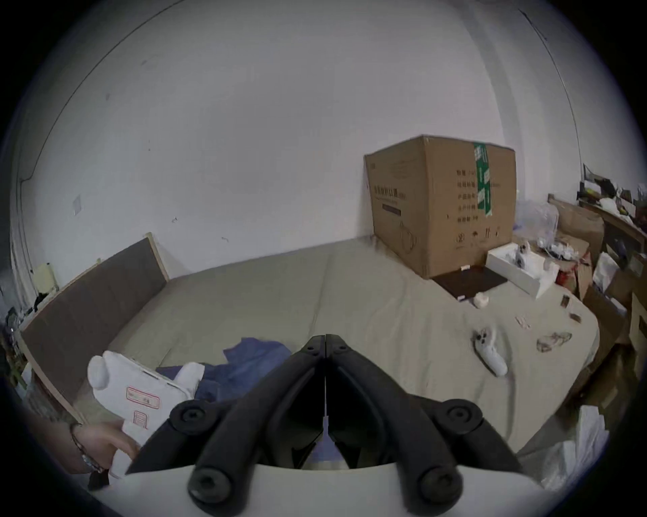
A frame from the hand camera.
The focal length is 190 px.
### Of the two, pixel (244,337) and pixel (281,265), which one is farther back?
pixel (281,265)

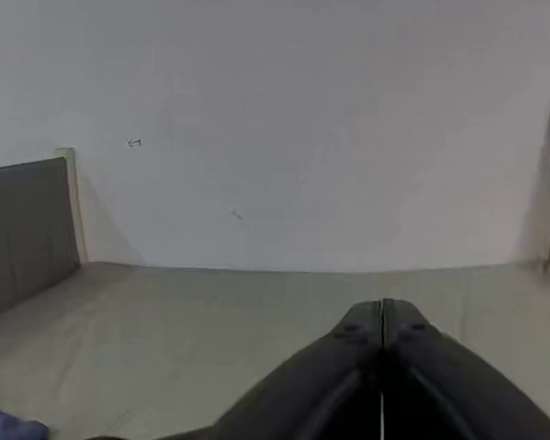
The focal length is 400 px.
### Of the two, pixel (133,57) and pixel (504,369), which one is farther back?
pixel (133,57)

